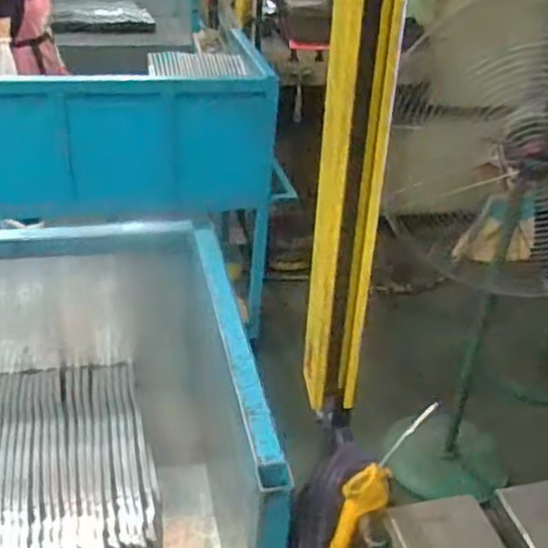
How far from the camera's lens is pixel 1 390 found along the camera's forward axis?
1220 millimetres

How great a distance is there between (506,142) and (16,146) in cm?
122.0

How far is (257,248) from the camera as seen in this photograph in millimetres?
2199

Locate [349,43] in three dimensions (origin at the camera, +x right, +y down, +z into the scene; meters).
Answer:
(0.061, -0.185, 0.571)

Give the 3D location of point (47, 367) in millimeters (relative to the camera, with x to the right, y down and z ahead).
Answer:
(-419, 175, 1268)

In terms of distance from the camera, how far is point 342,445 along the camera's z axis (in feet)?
2.787

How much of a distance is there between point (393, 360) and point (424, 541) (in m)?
1.353

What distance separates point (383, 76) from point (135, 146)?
1405 mm

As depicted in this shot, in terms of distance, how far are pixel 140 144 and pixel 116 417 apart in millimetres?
959

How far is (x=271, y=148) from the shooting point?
2038mm

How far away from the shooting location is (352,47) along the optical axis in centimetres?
57.2

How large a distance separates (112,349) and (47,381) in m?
0.133

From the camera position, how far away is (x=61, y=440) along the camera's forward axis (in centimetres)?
110.8

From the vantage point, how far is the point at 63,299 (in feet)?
4.112

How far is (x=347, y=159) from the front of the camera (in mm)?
631

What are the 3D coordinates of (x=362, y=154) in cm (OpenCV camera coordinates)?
(8.0, -10.8, 63.8)

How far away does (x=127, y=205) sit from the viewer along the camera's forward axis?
6.454 feet
